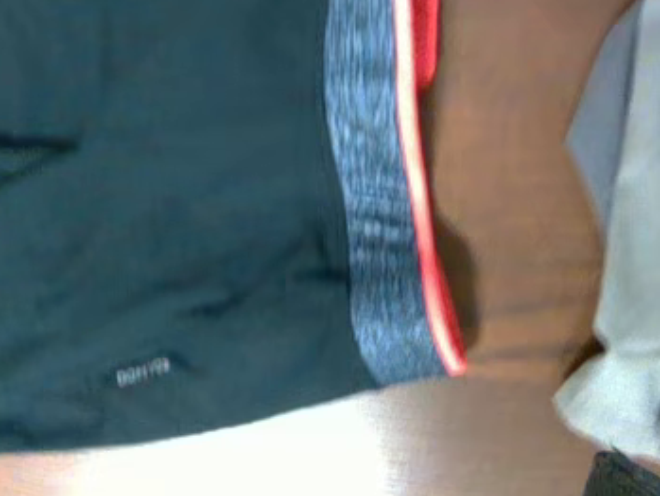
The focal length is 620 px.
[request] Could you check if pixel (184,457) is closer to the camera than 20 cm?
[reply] nope
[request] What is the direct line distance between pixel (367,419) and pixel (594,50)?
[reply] approx. 22.8 cm
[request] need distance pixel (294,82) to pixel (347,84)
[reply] approx. 4.2 cm
